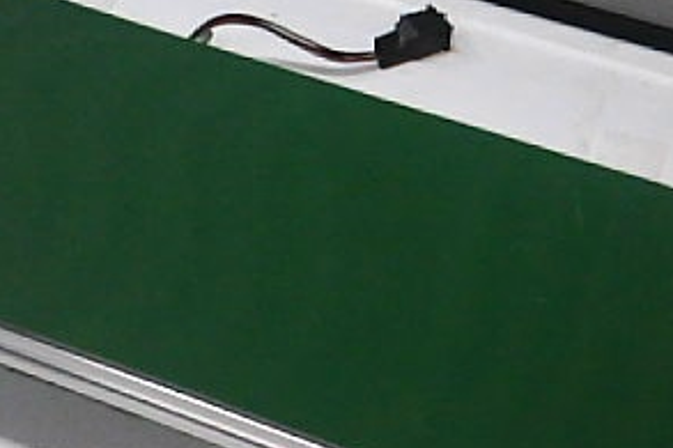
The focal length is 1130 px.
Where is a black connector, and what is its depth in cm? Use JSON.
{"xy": [421, 35], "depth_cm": 55.1}
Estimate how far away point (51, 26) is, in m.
0.440
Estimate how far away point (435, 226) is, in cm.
38.4
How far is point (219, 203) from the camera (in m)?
0.386
